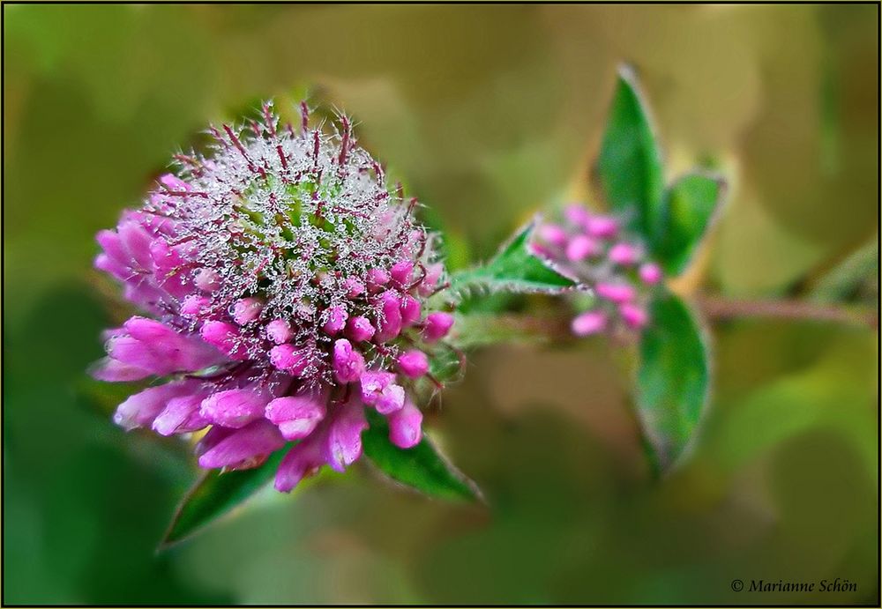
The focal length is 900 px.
To pick up the green leaf at column 671, row 381, how wide is it across in inches? Answer: 0.2
In this picture, how far from the camera is the green leaf at column 671, row 381 in inches? Answer: 2.9
